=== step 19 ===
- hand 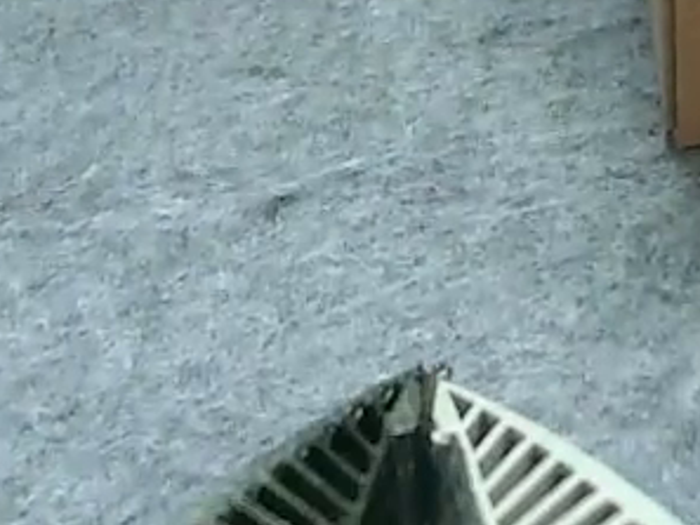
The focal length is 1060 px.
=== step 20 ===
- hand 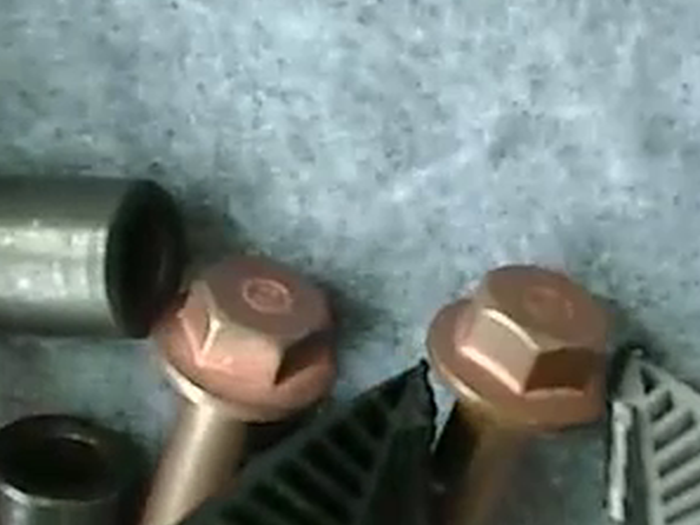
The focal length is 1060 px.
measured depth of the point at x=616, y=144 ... 110 millimeters
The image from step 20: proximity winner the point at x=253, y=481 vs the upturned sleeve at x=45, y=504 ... The point at x=253, y=481
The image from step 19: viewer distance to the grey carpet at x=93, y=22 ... 265 millimeters
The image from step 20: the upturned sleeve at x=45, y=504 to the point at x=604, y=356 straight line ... 69 millimeters
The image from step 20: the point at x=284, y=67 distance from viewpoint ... 118 millimeters
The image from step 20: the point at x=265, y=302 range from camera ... 119 millimeters
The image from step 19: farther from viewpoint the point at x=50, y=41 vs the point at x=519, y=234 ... The point at x=50, y=41
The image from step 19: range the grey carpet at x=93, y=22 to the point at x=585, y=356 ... 149 millimeters
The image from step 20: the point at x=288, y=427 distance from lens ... 126 millimeters
